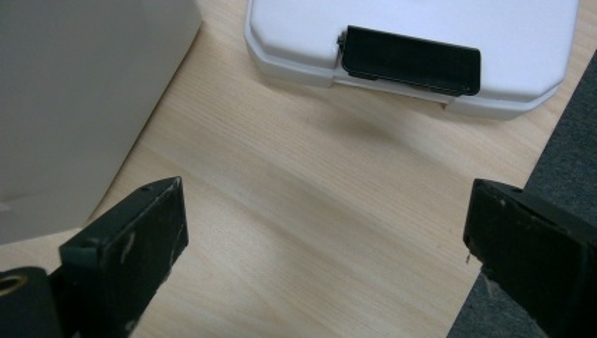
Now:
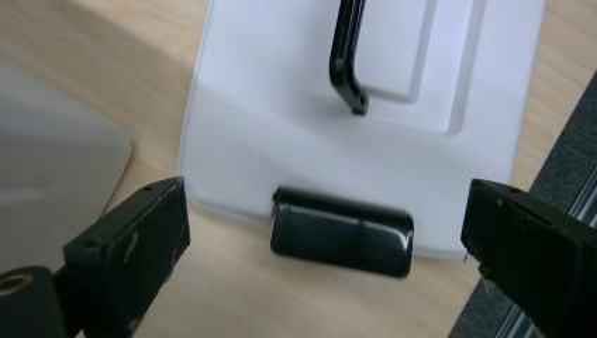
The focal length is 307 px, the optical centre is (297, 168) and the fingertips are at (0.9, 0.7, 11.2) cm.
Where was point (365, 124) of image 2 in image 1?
out of view
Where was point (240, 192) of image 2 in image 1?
[306, 35]
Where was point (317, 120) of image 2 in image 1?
out of view
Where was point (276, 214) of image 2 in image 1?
[343, 49]
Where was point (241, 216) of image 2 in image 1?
[305, 65]
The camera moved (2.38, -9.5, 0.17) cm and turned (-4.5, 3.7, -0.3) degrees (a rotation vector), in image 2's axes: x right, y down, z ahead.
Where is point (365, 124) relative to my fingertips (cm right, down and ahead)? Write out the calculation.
Match in image 1: out of view, so can't triangulate
Depth by eye ≈ 15.8 cm
Right of the camera = (x - centre x) × depth / focal length = (365 - 297) × 15.8 / 307 = 3.5 cm
Down from the camera = (y - centre y) × depth / focal length = (124 - 168) × 15.8 / 307 = -2.3 cm
Offset = (right, down, depth) - fingertips = (3.5, -2.3, 15.8) - (0.9, 0.7, 11.2) = (2.6, -3.0, 4.6) cm
Between the fingers? no
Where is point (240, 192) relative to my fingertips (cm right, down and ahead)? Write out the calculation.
Match in image 1: (306, 35)
Lens distortion: small
Corrected for the turn = (306, 35) rotated by (4.5, -3.7, 0.3) degrees = (287, 5)
Shift in y = 5 - 192 = -187 px
Pixels from centre = 5 - 168 = -163 px
Depth = (focal length × move down - pixels from centre × move ahead) / shift = (307 × (-9.5) - (-163) × 0.17) / (-187) = (-2916.5 - (-27.71)) / (-187) = -2888.79 / (-187) = 15.4 cm
Right of the camera = (x - centre x) × depth / focal length = (240 - 297) × 15.4 / 307 = -2.9 cm
Down from the camera = (y - centre y) × depth / focal length = (192 - 168) × 15.4 / 307 = 1.2 cm
Offset = (right, down, depth) - fingertips = (-2.9, 1.2, 15.4) - (0.9, 0.7, 11.2) = (-3.8, 0.5, 4.2) cm
Between the fingers? no
